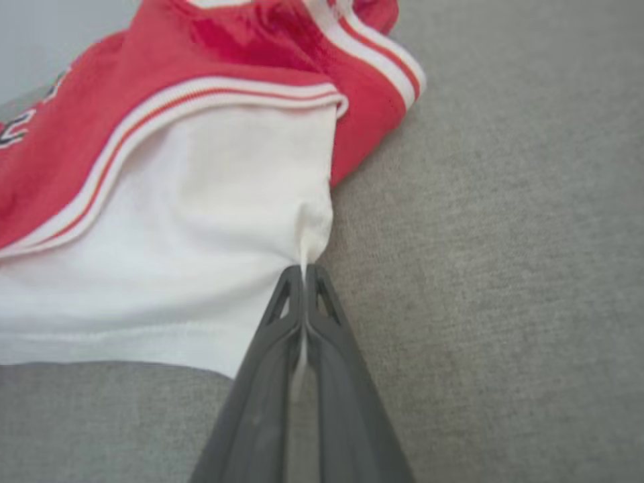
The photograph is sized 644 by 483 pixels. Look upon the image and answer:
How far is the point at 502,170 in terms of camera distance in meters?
0.135

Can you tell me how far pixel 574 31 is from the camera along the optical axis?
0.173 m

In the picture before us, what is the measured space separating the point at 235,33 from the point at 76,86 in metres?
0.089

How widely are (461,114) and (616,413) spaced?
0.129 metres

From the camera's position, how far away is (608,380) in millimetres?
92

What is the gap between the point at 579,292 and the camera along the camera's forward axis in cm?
10.5

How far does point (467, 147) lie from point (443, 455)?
4.71 inches

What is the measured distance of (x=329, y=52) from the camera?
150mm

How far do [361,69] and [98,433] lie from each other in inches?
7.20

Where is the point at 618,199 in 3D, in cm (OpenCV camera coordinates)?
(10.8, -1.5, 11.8)

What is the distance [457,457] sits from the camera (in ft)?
0.297

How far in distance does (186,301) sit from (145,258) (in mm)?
27

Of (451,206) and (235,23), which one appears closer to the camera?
(451,206)

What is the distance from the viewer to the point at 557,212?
121 mm

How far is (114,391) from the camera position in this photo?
12.2 centimetres

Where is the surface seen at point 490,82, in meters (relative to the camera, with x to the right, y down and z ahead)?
(0.082, -0.077, 0.163)

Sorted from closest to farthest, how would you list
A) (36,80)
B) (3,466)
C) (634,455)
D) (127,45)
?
(634,455)
(3,466)
(127,45)
(36,80)

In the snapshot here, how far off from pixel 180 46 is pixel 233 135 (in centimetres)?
5.4

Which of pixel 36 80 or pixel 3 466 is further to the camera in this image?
pixel 36 80

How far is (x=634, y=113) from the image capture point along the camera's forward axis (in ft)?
0.447

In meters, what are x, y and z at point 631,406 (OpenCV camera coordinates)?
(0.090, 0.047, 0.088)

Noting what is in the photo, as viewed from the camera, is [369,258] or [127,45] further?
[127,45]

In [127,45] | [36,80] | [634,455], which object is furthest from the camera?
[36,80]
